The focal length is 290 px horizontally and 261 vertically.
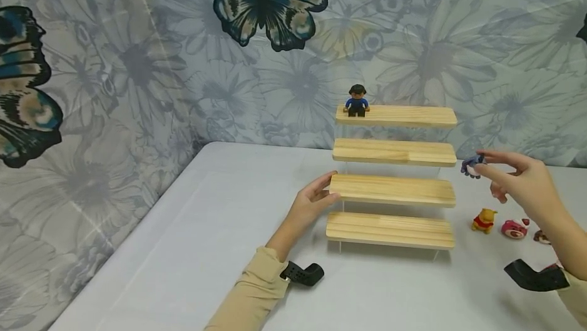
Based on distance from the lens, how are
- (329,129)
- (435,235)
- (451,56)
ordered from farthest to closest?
(329,129) → (451,56) → (435,235)

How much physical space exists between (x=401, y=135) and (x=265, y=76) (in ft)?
1.091

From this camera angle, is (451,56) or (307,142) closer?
(451,56)

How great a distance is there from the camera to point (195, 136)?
79.9cm

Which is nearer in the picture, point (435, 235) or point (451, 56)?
point (435, 235)

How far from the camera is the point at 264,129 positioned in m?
0.727

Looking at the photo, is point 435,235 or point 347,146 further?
point 347,146

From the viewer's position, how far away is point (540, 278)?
1.055 ft

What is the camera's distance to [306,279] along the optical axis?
0.443 m

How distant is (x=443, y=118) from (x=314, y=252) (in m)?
0.329

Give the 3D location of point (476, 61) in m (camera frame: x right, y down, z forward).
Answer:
(0.324, -0.204, 0.481)

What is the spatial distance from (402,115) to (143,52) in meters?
0.510

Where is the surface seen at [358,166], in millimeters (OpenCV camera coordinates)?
(144, 2, 640)

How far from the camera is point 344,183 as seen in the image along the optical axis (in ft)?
1.630

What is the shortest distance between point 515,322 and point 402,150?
1.007 feet

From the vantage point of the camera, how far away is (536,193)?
320mm

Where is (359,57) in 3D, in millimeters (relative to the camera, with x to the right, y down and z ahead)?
(128, -234, 554)

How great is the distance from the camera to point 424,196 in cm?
43.9

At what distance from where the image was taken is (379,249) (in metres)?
0.485

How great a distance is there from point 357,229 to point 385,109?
22.7cm

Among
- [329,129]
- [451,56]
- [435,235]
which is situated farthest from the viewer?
[329,129]

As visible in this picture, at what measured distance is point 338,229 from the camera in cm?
46.6

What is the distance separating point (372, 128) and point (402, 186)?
0.235 metres
